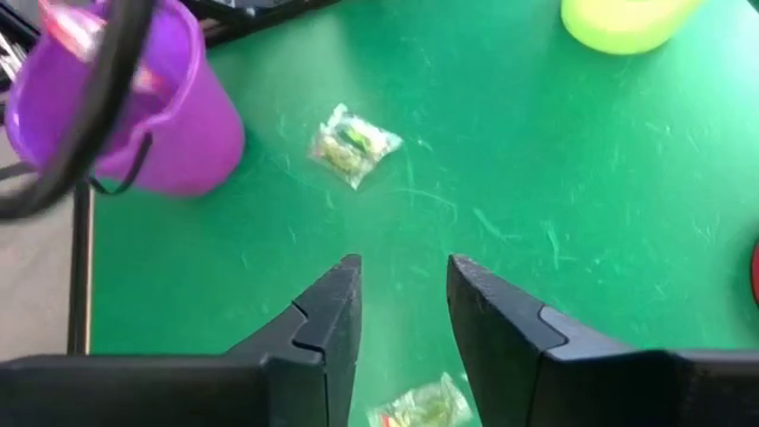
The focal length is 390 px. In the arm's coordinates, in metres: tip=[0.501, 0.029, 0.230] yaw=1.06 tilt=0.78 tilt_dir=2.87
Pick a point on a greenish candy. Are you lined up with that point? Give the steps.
Greenish candy: at (418, 407)
Going straight down, the gripper lands at: (456, 338)
Error right in the picture ≈ -0.033 m
Error up in the picture ≈ -0.052 m
Picture right, in the arm's axes = (cos(yaw), sin(yaw)) = (cos(1.06), sin(1.06)) = (0.489, 0.872)
Picture up, in the arm's axes = (-sin(yaw), cos(yaw)) = (-0.872, 0.489)
Move = error right * picture right + error up * picture up = -0.033 * (0.489, 0.872) + (-0.052) * (-0.872, 0.489) = (0.029, -0.054) m
New position = tip + move = (0.501, 0.029) + (0.029, -0.054) = (0.530, -0.025) m
Distance to move = sqrt(0.029^2 + (-0.054)^2) = 0.061 m
Lined up (within 0.02 m)? 0.061 >= 0.02, so no
